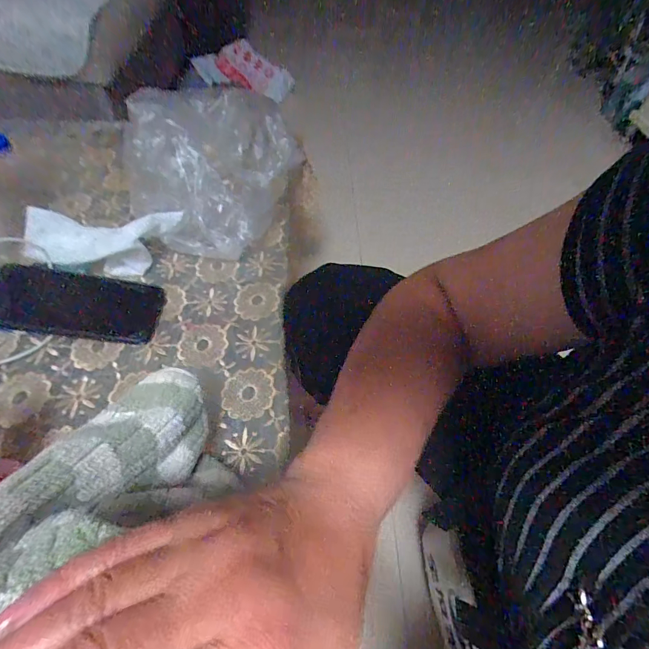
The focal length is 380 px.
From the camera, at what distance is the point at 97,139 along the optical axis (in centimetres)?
63.2

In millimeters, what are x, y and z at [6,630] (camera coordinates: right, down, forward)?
(-104, 100, 124)

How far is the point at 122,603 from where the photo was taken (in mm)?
124

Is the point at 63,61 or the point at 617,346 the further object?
the point at 63,61

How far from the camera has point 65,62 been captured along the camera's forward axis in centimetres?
109.9

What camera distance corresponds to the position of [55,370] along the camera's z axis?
1.256 ft

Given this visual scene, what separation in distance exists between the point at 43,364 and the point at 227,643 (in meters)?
0.376

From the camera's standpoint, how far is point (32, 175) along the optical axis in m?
0.575

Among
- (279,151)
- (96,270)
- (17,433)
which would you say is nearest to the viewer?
(17,433)

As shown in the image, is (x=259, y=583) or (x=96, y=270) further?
(x=96, y=270)

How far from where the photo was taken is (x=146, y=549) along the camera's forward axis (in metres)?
0.143

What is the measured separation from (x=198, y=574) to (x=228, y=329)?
30.2 cm

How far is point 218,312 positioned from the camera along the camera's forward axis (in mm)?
431

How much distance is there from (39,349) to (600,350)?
1.611ft

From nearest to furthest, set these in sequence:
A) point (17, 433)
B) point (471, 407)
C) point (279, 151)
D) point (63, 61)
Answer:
point (471, 407)
point (17, 433)
point (279, 151)
point (63, 61)

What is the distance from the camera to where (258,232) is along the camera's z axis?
0.489 metres

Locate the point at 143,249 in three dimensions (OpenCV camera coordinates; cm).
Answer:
(-20.8, -8.6, 43.4)

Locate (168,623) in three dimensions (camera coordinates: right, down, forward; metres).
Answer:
(-0.050, 0.095, 0.120)

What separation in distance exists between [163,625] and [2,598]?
0.218 feet

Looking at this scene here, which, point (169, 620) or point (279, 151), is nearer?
point (169, 620)

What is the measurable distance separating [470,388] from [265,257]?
30.7cm

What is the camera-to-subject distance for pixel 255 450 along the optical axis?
1.122 feet

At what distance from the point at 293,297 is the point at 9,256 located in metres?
0.353
